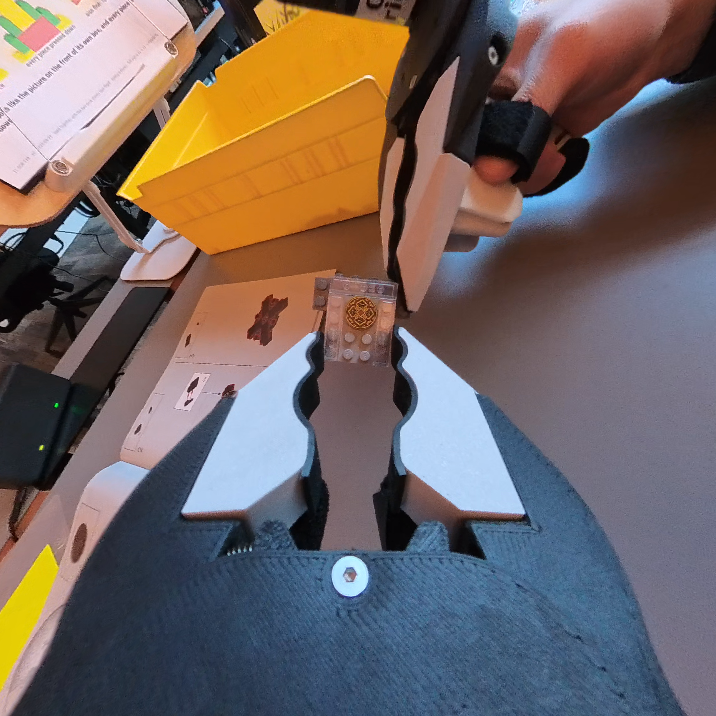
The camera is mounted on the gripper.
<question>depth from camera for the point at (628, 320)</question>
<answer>16.4cm, roughly.</answer>
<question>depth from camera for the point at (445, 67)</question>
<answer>13.6cm, roughly.</answer>
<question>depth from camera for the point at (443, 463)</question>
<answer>7.2cm, roughly.</answer>
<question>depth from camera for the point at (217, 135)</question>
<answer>41.9cm, roughly.</answer>
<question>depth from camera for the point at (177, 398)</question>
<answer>28.7cm, roughly.</answer>
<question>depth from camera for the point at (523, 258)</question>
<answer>20.7cm, roughly.</answer>
